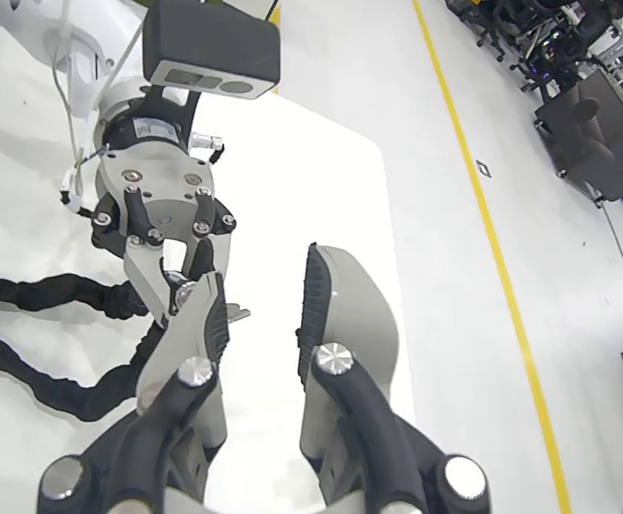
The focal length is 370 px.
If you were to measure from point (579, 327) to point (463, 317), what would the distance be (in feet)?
3.830

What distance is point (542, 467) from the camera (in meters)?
1.554

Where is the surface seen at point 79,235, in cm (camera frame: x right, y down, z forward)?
(-24.2, -2.2, 36.1)

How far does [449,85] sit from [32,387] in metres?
3.337

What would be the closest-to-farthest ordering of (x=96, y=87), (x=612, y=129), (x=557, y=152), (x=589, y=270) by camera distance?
(x=96, y=87) < (x=589, y=270) < (x=612, y=129) < (x=557, y=152)

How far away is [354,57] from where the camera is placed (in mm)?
2302

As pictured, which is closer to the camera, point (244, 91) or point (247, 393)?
point (244, 91)

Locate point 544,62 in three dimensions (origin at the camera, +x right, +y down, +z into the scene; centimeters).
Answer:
(272.7, -228.9, 450.6)

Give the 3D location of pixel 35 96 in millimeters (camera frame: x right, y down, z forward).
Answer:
(-326, -190, 407)

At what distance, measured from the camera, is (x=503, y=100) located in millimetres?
3616

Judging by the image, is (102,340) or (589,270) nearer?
(102,340)

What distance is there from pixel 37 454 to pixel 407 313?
1.386m

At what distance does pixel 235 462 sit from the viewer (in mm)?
313

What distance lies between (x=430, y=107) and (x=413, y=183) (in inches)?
35.44

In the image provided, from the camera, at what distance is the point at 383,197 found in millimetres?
661

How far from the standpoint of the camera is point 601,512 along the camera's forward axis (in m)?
1.661

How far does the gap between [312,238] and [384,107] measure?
193.1cm

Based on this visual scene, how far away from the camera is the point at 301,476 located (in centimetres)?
34.0

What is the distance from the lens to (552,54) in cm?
446.2

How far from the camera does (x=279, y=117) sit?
24.00 inches

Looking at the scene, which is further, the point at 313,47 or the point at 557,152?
the point at 557,152

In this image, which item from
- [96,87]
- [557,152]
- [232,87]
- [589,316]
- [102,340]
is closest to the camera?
[232,87]

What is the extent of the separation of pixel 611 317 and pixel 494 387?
176.7 cm
